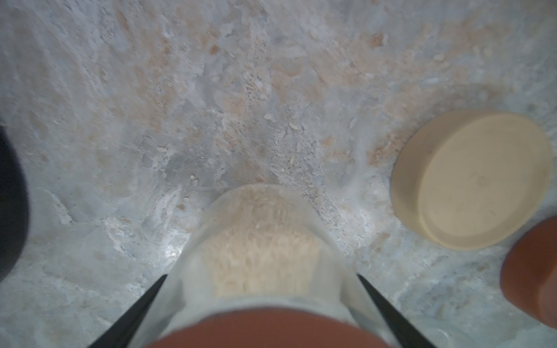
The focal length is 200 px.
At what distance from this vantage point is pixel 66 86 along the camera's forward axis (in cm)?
11.3

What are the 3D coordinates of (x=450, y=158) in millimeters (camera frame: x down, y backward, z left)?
(-8, -113, -107)

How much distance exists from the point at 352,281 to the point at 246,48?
129 mm

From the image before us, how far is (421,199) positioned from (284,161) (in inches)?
3.39

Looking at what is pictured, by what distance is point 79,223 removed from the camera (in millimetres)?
135

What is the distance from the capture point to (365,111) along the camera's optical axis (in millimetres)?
122

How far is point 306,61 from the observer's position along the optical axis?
11.4 cm

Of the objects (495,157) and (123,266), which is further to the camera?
(123,266)

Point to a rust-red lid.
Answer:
[265,329]

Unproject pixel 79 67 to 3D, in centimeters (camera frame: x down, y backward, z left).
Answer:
(-5.7, -11.1, 10.6)

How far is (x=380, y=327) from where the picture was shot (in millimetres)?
71

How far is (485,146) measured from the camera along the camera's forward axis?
112mm

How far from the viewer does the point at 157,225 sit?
0.448 ft

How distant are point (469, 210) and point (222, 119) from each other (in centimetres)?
16.3

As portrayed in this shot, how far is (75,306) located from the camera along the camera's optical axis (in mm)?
152

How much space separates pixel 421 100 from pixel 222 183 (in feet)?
0.445

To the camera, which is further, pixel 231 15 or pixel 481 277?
pixel 481 277
